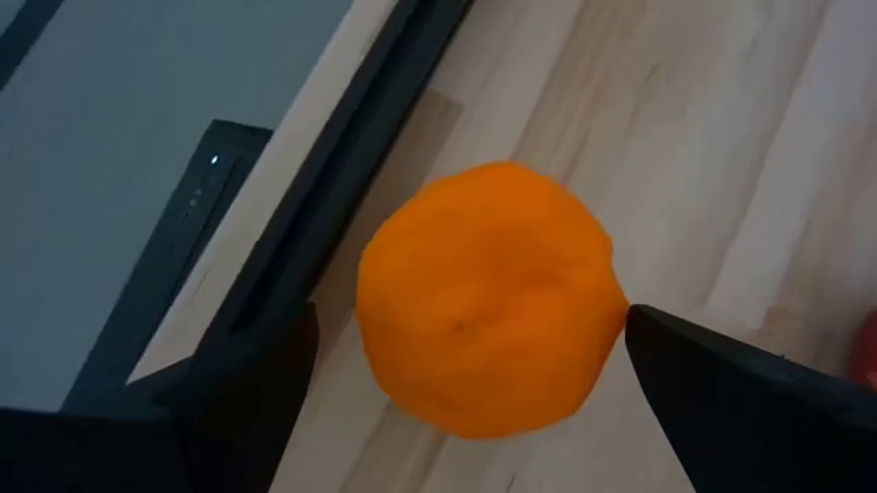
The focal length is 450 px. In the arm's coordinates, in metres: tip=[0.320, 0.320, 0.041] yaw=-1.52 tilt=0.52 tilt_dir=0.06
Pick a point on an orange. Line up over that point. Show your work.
Orange: pixel (487, 299)
Where the gripper would land: (482, 328)
Error right in the image ≈ 0.000 m
Error up in the image ≈ 0.006 m
Image right, in the arm's axes = (cos(yaw), sin(yaw)) = (cos(-1.52), sin(-1.52)) = (0.051, -0.999)
Image up, in the arm's axes = (-sin(yaw), cos(yaw)) = (0.999, 0.051)
Move = error right × image right + error up × image up = 0.000 × (0.051, -0.999) + 0.006 × (0.999, 0.051) = (0.006, 0.000) m
Goal = tip + move = (0.320, 0.320) + (0.006, 0.000) = (0.326, 0.320) m
Length of the move = √(0.006² + 0.000²) = 0.006 m
Lined up before moving (within 0.02 m)? 0.006 < 0.02, so yes
